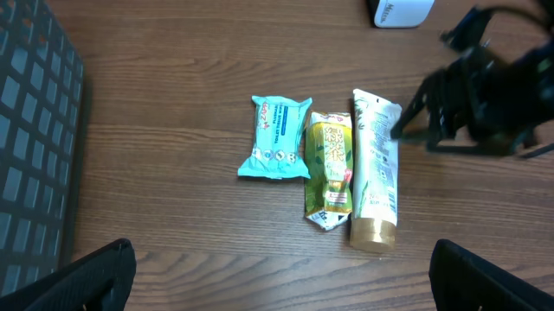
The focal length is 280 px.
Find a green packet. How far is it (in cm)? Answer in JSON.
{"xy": [327, 154], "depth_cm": 32.3}
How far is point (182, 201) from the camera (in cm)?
34.5
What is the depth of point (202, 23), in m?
0.47
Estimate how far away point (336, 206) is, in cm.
31.1
